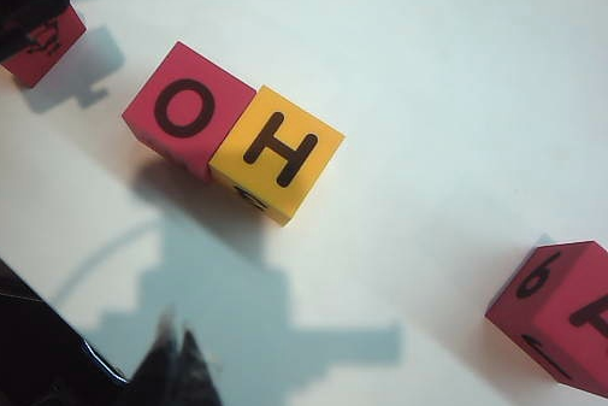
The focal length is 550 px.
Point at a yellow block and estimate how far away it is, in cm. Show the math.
Location: (272, 158)
Edges: (233, 127), (314, 181)
Span in the image = √((314 - 233)² + (181 - 127)²) = 97 px
True span ≈ 4.8 cm
Depth = focal length × true span / span in the image = 550 × 4.8 / 97 = 27.2 cm
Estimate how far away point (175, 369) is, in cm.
8.3
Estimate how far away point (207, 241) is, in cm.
31.0
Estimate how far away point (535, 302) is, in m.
0.263
